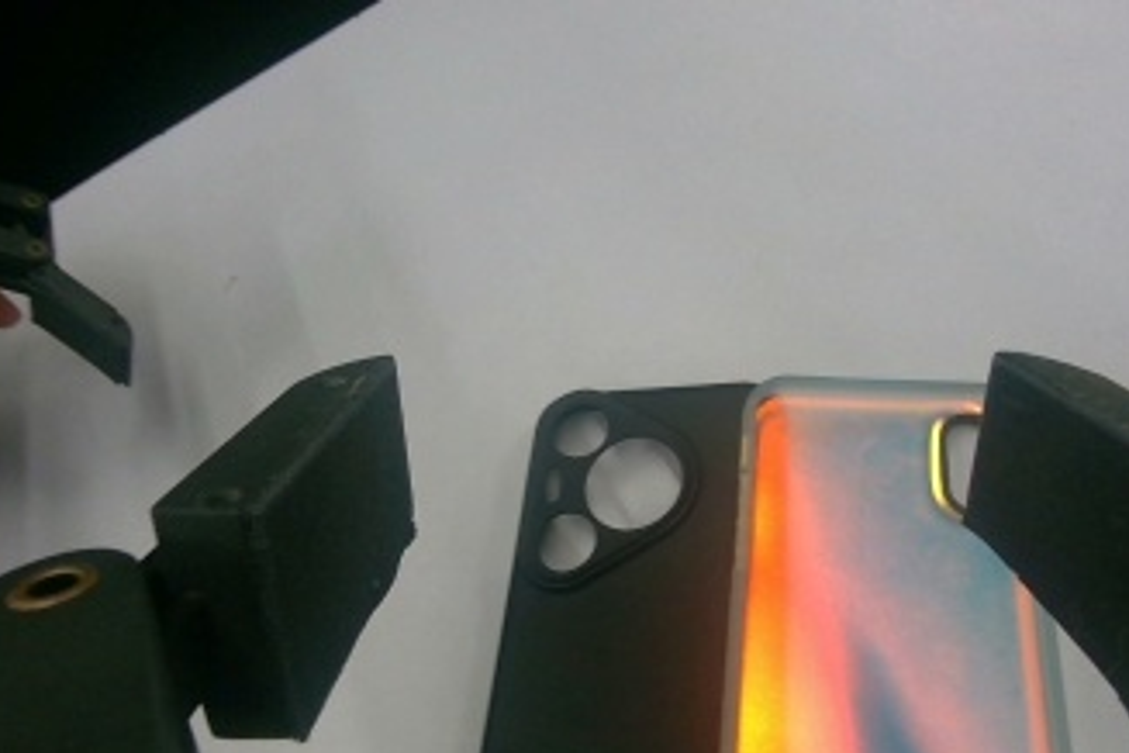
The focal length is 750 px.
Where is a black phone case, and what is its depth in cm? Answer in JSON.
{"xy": [599, 751], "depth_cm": 17.8}
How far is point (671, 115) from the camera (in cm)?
29.9
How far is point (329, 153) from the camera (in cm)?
35.8
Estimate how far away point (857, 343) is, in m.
0.22
